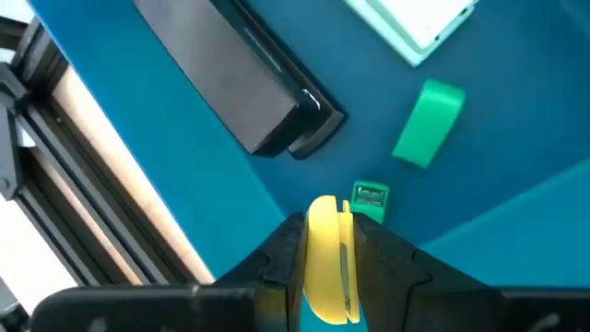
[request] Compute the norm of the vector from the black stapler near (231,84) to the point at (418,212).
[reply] My estimate is 11 centimeters.
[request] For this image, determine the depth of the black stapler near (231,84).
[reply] The black stapler near (231,84) sits about 11 centimeters away.
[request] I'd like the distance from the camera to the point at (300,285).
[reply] I'd say 8 centimeters.
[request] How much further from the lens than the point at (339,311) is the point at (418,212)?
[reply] 7 centimeters.
